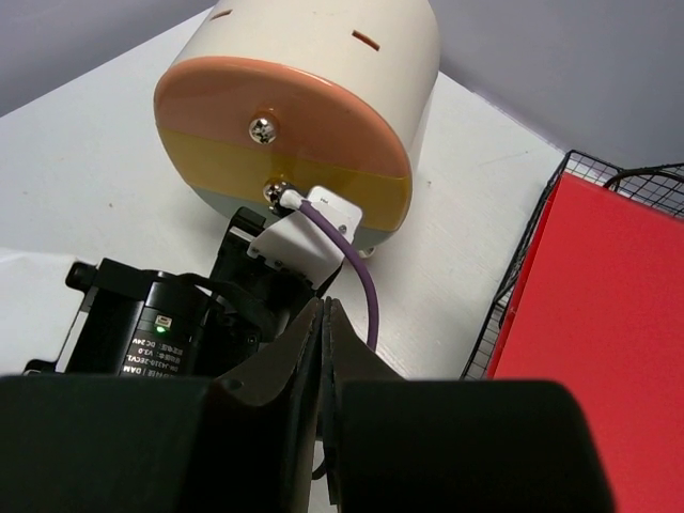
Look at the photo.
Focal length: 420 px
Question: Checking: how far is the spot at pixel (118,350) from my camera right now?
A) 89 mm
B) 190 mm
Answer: B

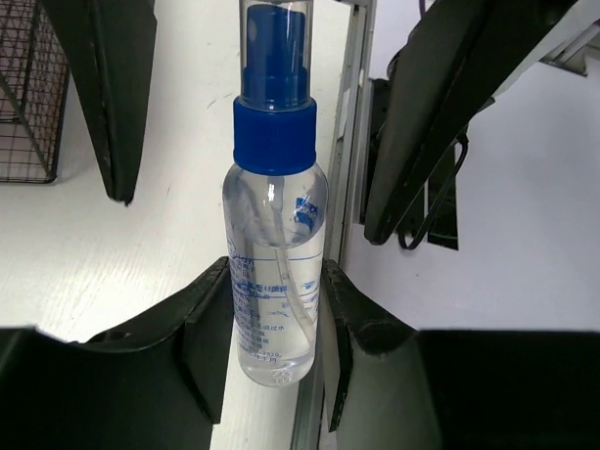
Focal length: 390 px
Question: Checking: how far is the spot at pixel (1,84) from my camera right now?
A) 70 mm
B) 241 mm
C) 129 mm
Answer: B

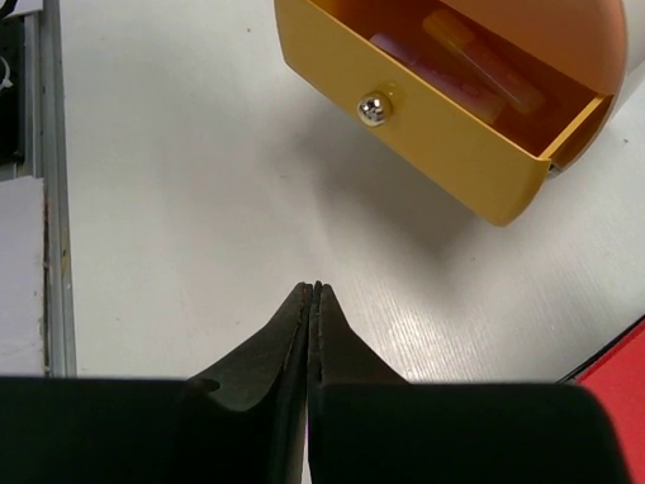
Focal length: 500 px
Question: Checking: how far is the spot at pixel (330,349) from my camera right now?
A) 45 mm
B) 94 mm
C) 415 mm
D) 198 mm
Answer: B

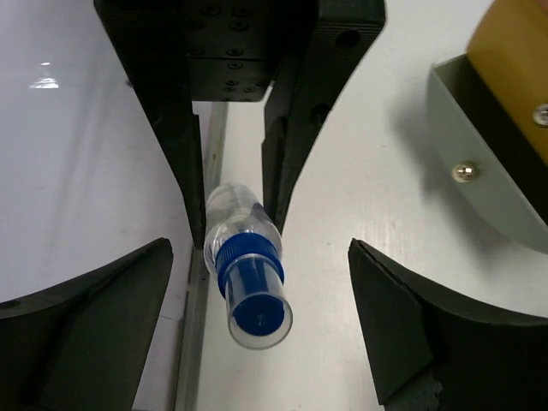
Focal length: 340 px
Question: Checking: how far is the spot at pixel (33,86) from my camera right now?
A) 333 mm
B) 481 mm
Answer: B

